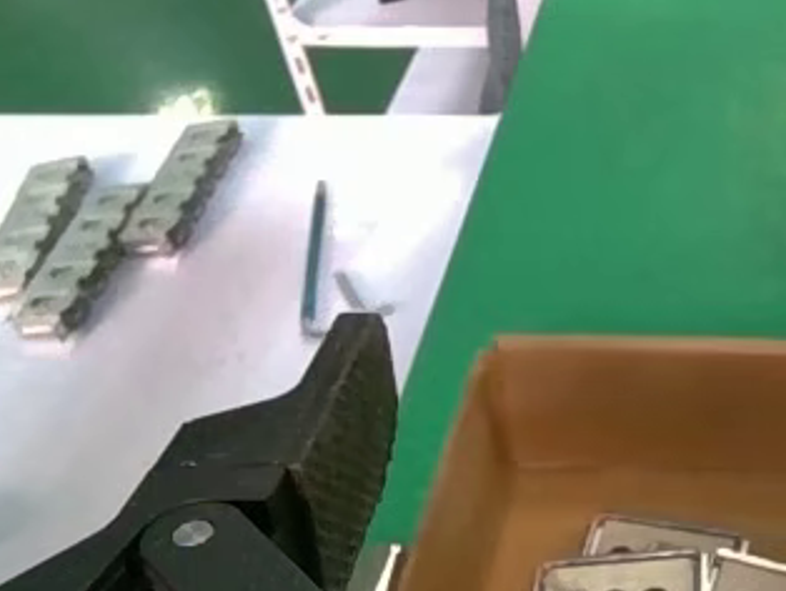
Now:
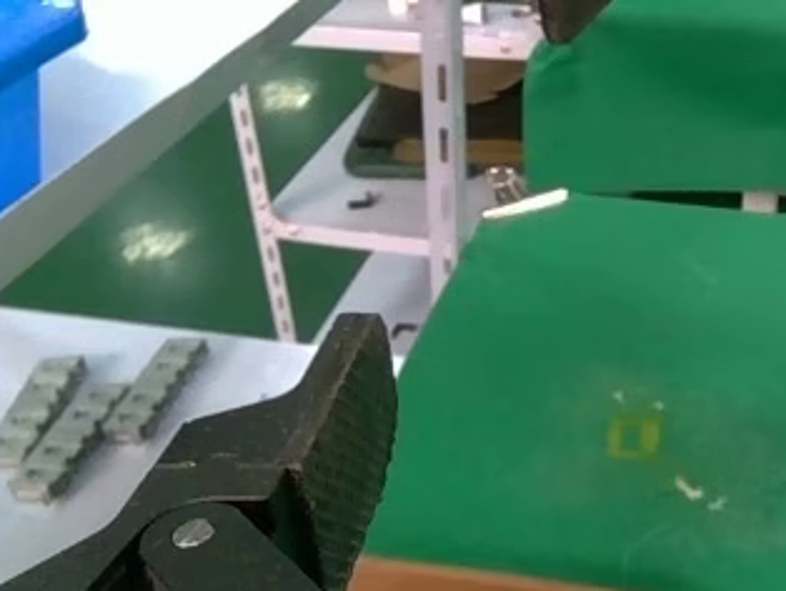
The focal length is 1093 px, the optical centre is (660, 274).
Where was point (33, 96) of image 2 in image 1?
out of view
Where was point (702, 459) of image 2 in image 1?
out of view
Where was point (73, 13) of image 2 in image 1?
out of view
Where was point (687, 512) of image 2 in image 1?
out of view
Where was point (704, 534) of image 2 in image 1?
out of view
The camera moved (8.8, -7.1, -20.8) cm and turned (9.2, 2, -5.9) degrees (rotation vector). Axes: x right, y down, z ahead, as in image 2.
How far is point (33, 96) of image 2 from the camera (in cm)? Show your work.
In image 1: out of view, so can't triangulate
Depth by eye: about 34.7 cm
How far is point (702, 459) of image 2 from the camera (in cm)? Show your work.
In image 1: out of view, so can't triangulate
Depth by eye: about 66.6 cm
